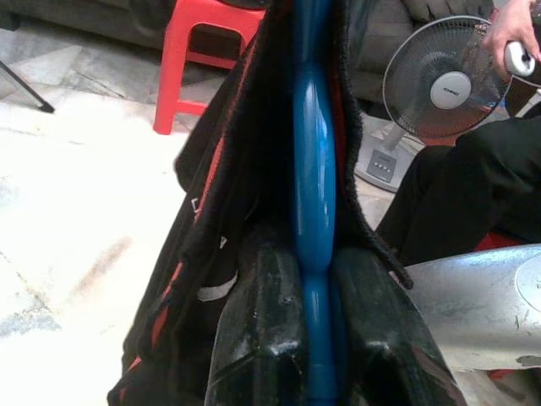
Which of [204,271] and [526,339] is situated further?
[526,339]

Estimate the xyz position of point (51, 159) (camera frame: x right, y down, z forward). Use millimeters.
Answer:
(-622, -124, 946)

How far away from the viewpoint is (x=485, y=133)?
1.868 feet

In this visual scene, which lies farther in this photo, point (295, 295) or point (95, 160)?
point (95, 160)

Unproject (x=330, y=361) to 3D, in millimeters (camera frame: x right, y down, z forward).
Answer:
(11, 31, 67)

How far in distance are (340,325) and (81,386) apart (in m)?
0.769

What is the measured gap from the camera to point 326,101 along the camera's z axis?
71mm

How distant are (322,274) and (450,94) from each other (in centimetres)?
110.2

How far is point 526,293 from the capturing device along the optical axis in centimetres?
22.7

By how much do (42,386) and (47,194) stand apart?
18.31 inches

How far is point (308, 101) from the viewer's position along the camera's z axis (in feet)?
0.229

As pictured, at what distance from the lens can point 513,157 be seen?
542 millimetres

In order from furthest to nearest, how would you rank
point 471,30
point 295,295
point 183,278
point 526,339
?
point 471,30
point 526,339
point 183,278
point 295,295

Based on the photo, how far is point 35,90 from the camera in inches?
43.08

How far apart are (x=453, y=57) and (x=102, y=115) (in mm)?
1074

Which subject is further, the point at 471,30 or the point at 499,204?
the point at 471,30

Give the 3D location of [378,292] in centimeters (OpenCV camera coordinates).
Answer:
(2.0, 1.7, 6.5)

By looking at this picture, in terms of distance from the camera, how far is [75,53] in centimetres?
125.8

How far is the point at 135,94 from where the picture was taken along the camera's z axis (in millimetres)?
1208

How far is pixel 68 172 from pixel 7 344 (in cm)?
45.4

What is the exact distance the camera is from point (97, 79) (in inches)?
47.29

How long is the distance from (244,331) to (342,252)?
2.8 centimetres

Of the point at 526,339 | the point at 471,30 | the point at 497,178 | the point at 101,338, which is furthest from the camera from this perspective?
the point at 471,30
